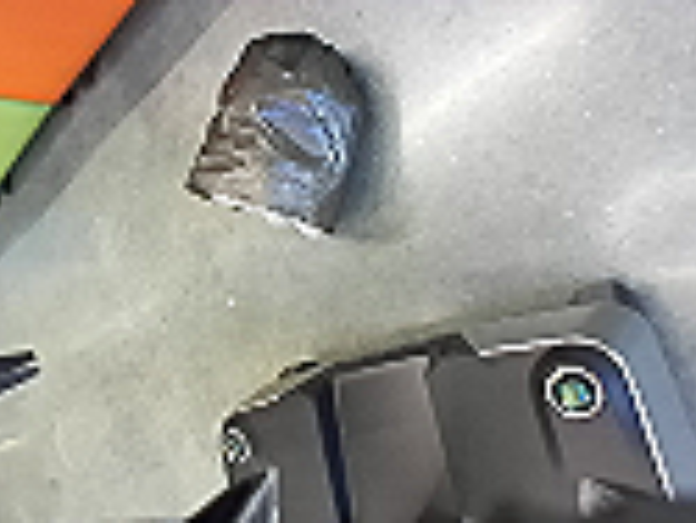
camera proximity the surface at [626, 269] vs the surface at [236, 119]: The surface at [626, 269]
Euclidean the surface at [392, 197]–the surface at [659, 470]: 60.7 centimetres
the surface at [670, 247] distance from viewpoint: 69.8 centimetres
lens-to-surface at [392, 197] distance: 93.9 centimetres
nearest to cam (the surface at [659, 470]|the surface at [348, 102]): The surface at [659, 470]
